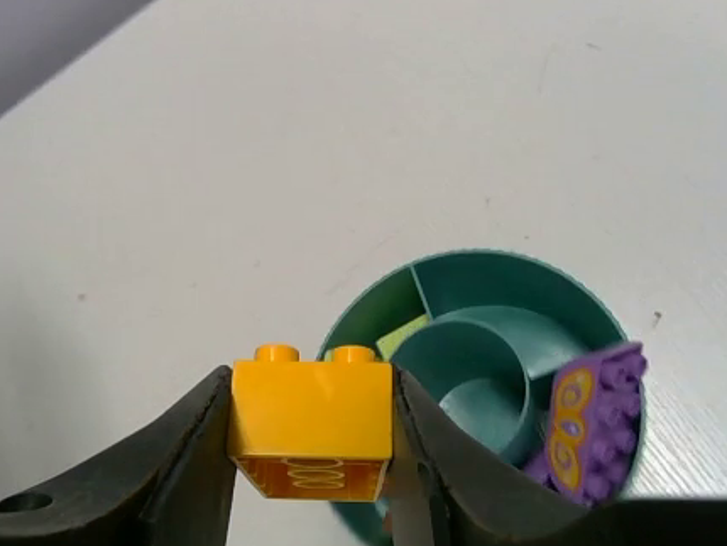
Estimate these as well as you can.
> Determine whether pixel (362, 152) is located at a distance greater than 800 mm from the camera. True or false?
False
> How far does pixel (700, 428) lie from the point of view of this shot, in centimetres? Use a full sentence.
Pixel (700, 428) sits 34.0 cm from the camera.
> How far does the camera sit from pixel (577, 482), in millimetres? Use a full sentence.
The camera sees pixel (577, 482) at a depth of 256 mm.
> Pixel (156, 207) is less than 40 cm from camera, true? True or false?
False
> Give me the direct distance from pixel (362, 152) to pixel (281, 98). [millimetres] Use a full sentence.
Pixel (362, 152) and pixel (281, 98) sit about 94 mm from each other.
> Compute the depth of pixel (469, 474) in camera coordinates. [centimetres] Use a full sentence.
The depth of pixel (469, 474) is 8.8 cm.
